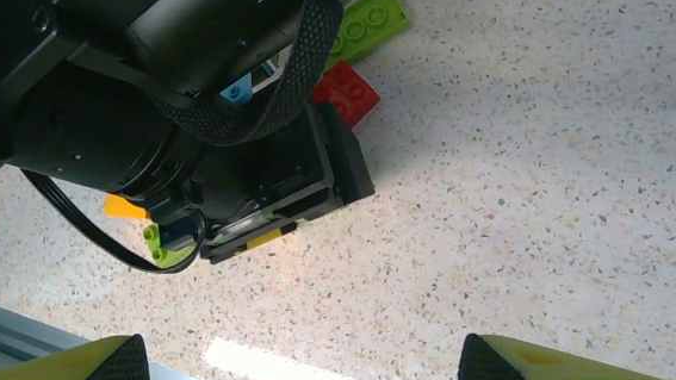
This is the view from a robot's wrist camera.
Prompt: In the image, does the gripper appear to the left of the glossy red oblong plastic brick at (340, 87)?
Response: Yes.

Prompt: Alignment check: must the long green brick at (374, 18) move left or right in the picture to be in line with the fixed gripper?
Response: Left.

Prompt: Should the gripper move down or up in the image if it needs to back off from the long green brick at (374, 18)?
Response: Down.

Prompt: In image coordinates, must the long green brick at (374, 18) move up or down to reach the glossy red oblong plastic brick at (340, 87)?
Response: Down.

